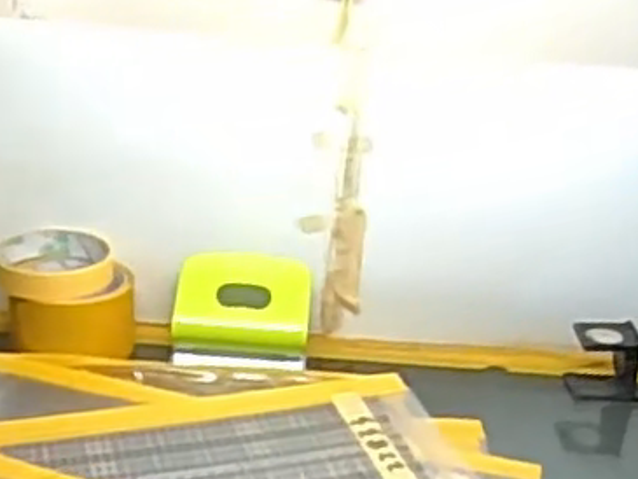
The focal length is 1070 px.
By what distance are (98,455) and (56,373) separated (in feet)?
0.39

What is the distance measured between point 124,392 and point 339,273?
20.1 cm

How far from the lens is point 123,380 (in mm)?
757

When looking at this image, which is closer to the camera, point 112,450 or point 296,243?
point 112,450

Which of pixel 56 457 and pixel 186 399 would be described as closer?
pixel 56 457

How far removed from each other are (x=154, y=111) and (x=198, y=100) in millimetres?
34

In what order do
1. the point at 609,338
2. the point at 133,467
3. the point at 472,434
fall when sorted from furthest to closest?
1. the point at 609,338
2. the point at 472,434
3. the point at 133,467

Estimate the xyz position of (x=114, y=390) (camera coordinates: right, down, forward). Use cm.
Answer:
(-14.1, 10.4, 74.1)

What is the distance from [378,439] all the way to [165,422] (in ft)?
0.47

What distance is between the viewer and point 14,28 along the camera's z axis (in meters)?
0.79

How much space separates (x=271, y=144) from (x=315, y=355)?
0.17 metres

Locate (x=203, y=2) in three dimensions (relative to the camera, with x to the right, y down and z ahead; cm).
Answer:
(-10.1, -20.8, 97.3)

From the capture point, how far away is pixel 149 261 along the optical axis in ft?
2.79

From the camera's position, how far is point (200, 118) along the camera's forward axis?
81.9cm

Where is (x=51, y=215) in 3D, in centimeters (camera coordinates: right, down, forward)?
(-20.5, -1.7, 84.0)

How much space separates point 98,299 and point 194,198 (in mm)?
108

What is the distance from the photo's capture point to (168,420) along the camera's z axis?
2.334 ft

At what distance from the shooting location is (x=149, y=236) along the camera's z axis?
33.27 inches

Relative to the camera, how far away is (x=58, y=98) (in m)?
0.81

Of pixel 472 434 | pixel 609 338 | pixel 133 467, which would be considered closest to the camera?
pixel 133 467

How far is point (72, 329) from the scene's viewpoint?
2.597ft

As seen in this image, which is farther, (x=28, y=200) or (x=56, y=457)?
(x=28, y=200)

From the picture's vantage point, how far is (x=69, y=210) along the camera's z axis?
83.9cm
